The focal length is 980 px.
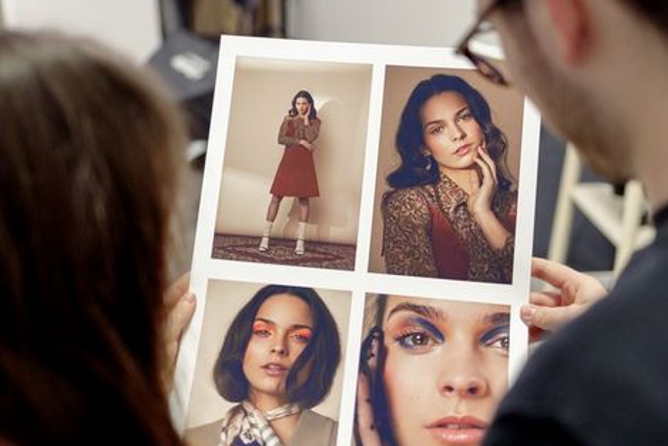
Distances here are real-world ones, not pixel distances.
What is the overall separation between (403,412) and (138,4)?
1.96m

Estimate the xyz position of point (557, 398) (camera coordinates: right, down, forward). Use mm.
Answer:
(124, 97, 540)

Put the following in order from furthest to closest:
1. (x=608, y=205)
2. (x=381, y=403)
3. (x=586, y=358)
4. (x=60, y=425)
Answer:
(x=608, y=205) > (x=381, y=403) > (x=60, y=425) > (x=586, y=358)

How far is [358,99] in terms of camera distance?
1.09 meters

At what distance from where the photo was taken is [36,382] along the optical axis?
2.07ft

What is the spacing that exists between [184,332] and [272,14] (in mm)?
2630

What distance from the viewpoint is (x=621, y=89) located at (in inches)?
24.3

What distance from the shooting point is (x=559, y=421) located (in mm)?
536

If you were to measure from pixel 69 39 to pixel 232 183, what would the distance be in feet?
1.49

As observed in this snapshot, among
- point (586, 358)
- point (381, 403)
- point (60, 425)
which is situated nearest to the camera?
point (586, 358)

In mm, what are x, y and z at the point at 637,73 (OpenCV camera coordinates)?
(191, -94, 608)

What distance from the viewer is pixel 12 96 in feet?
1.96

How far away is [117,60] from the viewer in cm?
65

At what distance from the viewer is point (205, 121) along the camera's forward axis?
2.58 m

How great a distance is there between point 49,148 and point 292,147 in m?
0.50

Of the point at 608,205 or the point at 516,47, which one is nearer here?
the point at 516,47

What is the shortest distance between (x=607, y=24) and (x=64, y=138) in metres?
0.34

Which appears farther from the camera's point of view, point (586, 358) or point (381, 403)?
point (381, 403)

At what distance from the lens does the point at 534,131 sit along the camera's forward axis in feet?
3.50

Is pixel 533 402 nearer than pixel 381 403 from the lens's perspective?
Yes

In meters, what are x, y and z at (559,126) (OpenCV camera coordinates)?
(0.16, -0.07, 0.69)

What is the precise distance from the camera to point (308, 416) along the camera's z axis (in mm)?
1030

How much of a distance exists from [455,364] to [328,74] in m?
0.34
